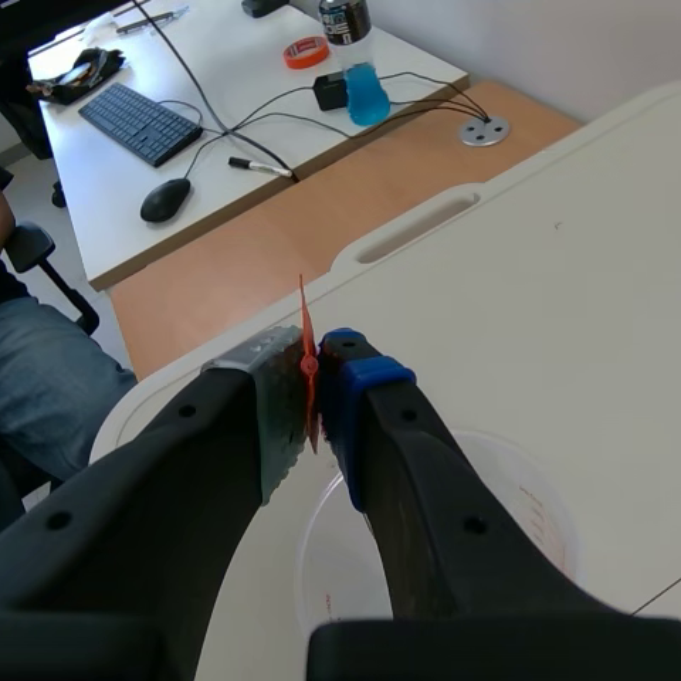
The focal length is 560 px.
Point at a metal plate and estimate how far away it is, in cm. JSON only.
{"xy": [478, 134], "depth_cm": 83.9}
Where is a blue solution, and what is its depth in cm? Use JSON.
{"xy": [368, 100], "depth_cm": 90.6}
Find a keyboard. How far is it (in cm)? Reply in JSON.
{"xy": [128, 117], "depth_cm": 113.8}
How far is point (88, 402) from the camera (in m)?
0.969
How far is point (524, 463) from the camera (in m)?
0.275
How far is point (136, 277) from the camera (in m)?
0.828
